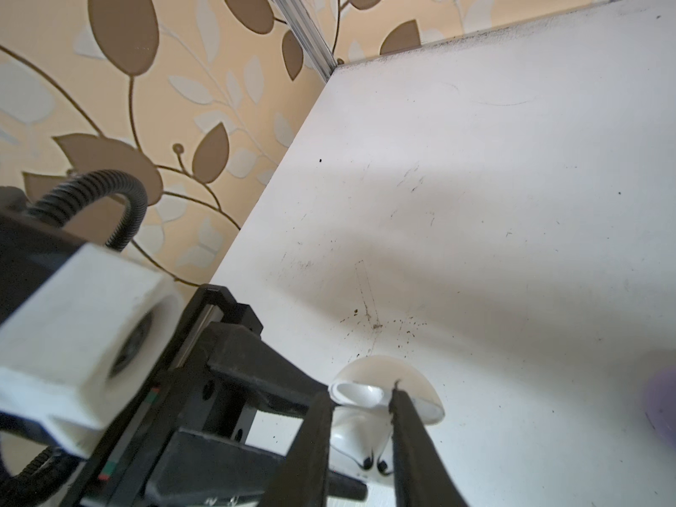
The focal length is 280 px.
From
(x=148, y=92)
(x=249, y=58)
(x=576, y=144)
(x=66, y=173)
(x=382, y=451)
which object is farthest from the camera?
(x=249, y=58)

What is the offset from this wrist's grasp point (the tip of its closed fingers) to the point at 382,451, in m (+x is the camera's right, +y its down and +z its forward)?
(0.011, 0.023, 0.015)

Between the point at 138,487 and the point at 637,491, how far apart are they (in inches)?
10.46

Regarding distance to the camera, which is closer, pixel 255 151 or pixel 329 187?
pixel 329 187

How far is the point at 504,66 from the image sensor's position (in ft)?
1.188

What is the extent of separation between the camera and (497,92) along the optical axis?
1.147ft

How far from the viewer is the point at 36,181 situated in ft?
1.345

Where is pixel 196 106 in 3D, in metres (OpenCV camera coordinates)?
(-0.247, -0.243, 0.517)

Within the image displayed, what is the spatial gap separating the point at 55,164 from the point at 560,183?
2.039 feet

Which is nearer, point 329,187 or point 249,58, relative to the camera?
point 329,187

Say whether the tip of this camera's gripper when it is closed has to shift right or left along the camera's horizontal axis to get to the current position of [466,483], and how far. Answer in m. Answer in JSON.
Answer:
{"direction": "right", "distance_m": 0.091}

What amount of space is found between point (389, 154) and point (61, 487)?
40.7 centimetres

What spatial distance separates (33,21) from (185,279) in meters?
0.377

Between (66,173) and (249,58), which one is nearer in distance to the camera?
(66,173)

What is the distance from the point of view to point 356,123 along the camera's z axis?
1.603ft

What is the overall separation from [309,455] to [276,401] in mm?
94

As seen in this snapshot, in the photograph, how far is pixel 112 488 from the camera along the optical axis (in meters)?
0.110

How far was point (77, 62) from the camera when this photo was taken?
40.8 cm

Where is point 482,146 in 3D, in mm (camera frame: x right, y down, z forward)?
(175, -121, 328)

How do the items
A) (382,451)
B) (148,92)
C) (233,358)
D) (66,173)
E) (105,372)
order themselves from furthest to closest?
1. (148,92)
2. (66,173)
3. (233,358)
4. (382,451)
5. (105,372)

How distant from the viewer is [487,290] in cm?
25.9

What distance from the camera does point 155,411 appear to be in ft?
0.404

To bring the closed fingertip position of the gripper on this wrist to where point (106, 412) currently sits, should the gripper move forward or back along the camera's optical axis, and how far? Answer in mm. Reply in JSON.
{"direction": "back", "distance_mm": 20}

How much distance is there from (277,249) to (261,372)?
335 millimetres

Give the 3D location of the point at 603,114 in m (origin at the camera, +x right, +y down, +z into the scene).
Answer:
(0.269, -0.132, 0.264)

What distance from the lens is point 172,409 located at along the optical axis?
123 millimetres

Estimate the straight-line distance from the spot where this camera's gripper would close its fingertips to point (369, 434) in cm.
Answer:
2.5
